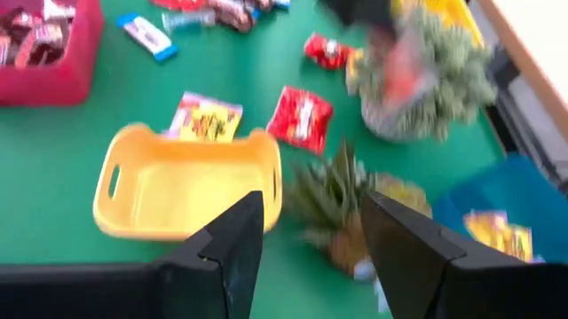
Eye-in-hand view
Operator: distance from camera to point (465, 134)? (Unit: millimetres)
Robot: 407 millimetres
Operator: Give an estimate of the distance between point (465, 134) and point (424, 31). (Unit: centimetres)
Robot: 19.5 centimetres
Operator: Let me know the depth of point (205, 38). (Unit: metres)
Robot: 0.423 metres
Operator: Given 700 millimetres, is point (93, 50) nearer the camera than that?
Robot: Yes
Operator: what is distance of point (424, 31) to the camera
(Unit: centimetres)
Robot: 28.4 centimetres
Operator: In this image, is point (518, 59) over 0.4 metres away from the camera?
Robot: Yes
